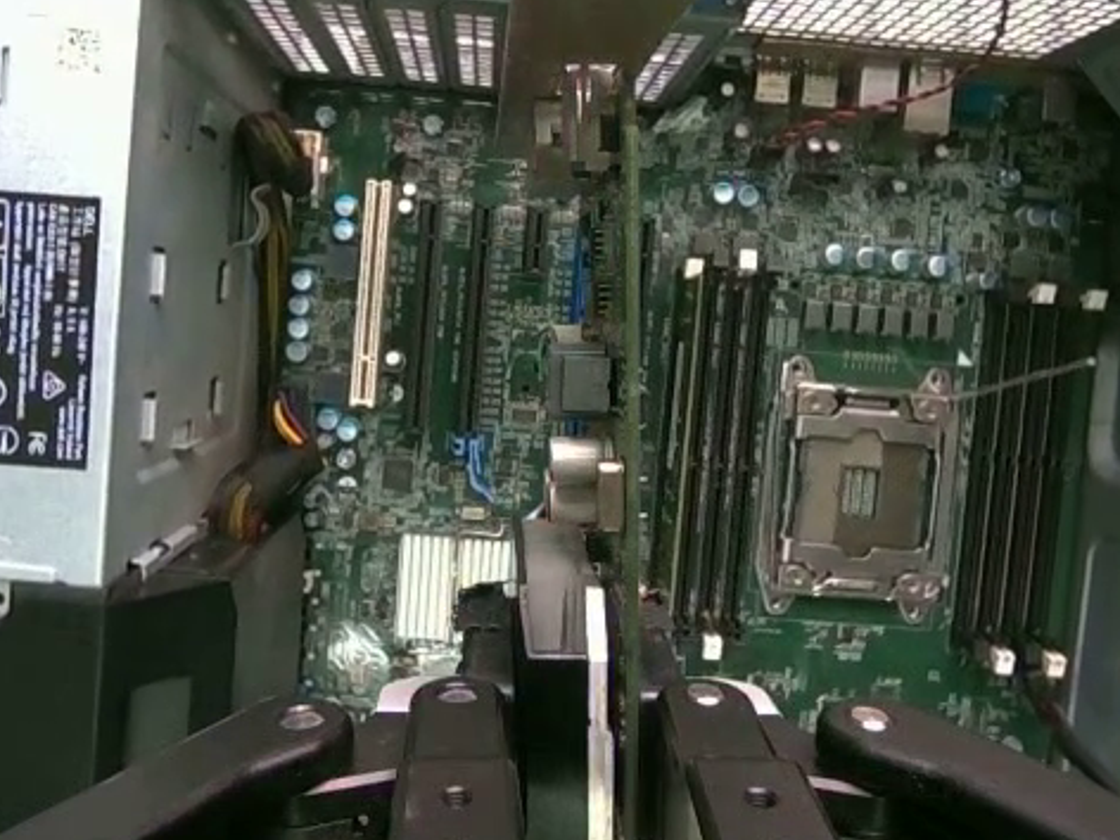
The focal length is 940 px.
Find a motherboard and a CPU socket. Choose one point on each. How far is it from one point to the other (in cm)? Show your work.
Motherboard: pixel (872, 300), depth ~ 36.7 cm
CPU socket: pixel (860, 459), depth ~ 36.6 cm
Offset across the image ~ 6.3 cm
Depth offset = 36.7 - 36.6 = 0.1 cm
Distance = sqrt(offset across the image**2 + depth offset**2) = sqrt(6.3**2 + 0.1**2) = 6.3 cm
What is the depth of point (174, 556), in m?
0.27
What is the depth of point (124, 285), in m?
0.22
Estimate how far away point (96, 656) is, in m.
0.22
